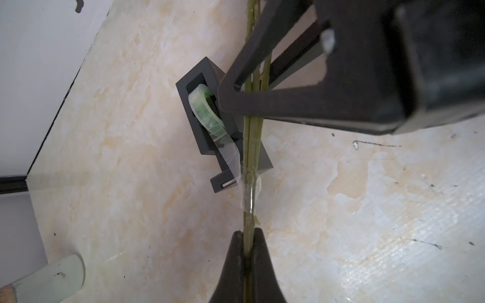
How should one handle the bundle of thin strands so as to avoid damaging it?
Grip it gently, without bending it
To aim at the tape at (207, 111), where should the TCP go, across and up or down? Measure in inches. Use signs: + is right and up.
-1.2, 1.9
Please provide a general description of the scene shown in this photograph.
A black gripper reaches in from the upper right and holds a bundle of thin, greenish-brown strands or stems wrapped with a clear strip. Beneath it, a dark holder containing a pale green roll rests on a light, mottled surface with several stains and dark marks. Another black, pointed object is visible at the bottom edge.
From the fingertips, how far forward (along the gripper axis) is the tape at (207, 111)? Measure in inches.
2.9
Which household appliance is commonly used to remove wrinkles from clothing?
An iron
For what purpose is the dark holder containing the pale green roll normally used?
Dispensing adhesive tape
